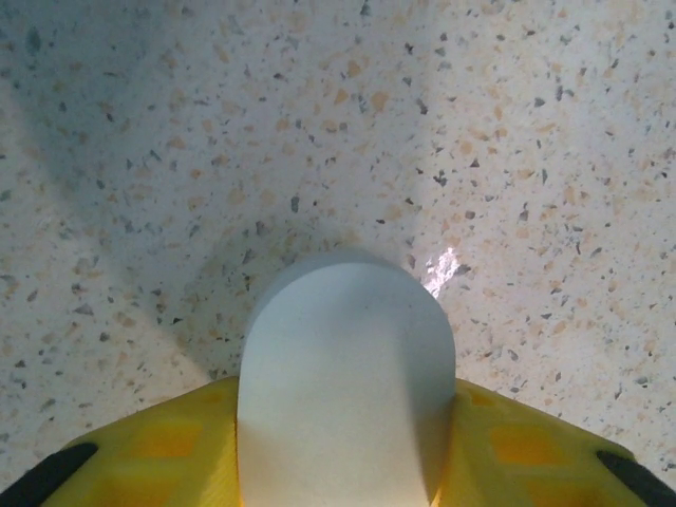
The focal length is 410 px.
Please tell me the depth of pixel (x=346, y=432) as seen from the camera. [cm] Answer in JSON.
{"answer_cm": 7.2}
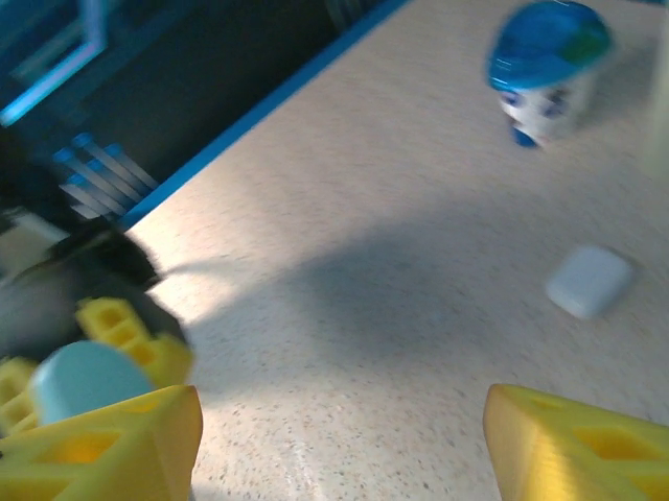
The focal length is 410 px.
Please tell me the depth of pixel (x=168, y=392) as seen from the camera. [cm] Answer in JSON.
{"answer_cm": 8.5}
